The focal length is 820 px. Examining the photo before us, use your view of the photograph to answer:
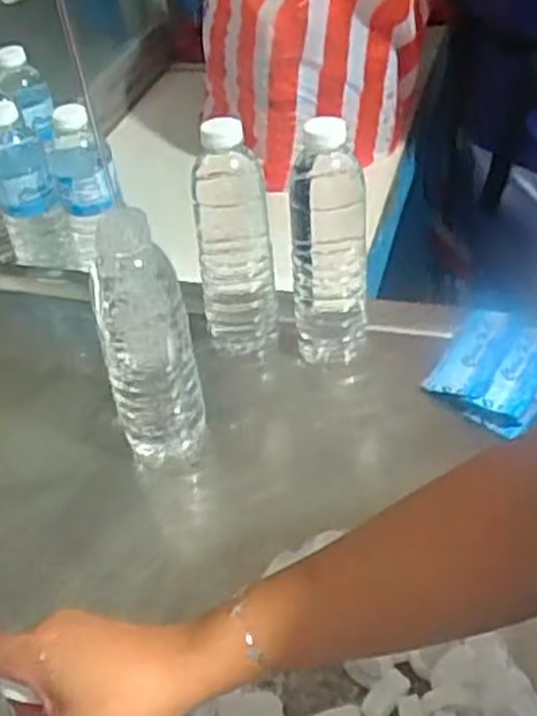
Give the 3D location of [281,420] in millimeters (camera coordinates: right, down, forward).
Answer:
(11, 50, 669)

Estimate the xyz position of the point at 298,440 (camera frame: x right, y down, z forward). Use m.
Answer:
(0.023, 0.065, 0.656)

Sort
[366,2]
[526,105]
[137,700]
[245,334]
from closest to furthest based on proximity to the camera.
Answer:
[137,700] → [245,334] → [366,2] → [526,105]

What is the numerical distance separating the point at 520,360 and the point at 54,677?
43.5cm

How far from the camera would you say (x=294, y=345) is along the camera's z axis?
73.2cm

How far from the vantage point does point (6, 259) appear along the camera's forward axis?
86.9 centimetres

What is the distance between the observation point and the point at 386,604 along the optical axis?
41.1 centimetres

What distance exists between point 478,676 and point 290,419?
25.9 cm

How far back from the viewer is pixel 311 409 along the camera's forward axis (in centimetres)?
67.6

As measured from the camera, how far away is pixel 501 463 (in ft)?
1.351

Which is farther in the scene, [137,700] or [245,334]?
[245,334]

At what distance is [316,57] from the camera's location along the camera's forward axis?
2.924 ft

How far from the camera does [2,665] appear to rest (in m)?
0.423

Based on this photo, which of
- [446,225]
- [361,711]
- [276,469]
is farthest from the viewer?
[446,225]

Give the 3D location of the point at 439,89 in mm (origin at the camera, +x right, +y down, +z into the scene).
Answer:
(213, -336, 1015)

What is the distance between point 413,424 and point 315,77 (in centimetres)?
45.0

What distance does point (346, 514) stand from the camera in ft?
1.927

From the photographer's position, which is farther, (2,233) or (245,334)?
(2,233)

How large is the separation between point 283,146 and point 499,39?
0.967 ft

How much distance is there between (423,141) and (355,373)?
1.640ft

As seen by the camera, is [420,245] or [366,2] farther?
[420,245]

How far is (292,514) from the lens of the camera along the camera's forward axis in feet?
1.956

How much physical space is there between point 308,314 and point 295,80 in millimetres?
345
